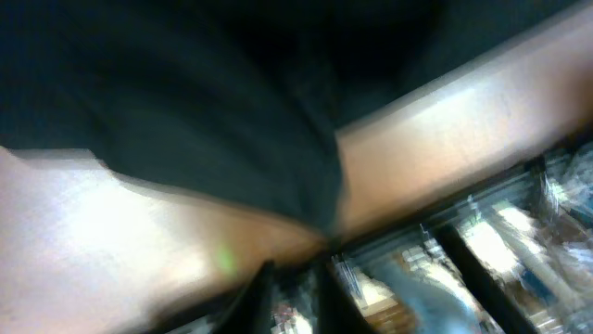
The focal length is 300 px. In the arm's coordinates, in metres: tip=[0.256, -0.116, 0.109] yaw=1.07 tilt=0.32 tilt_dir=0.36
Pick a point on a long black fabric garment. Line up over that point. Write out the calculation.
Long black fabric garment: at (205, 89)
Where the gripper would land: (253, 120)
Error right in the image ~ -0.024 m
Error up in the image ~ 0.021 m
Image right, in the arm's axes = (cos(yaw), sin(yaw)) = (cos(1.07), sin(1.07)) = (0.480, 0.877)
Image up, in the arm's axes = (-sin(yaw), cos(yaw)) = (-0.877, 0.480)
Move = error right * image right + error up * image up = -0.024 * (0.480, 0.877) + 0.021 * (-0.877, 0.480) = (-0.030, -0.011) m
Goal = tip + move = (0.256, -0.116) + (-0.030, -0.011) = (0.226, -0.127) m
Length of the move = sqrt((-0.030)**2 + (-0.011)**2) = 0.032 m
Lined up to begin with (within 0.02 m)? 0.032 >= 0.02, so no
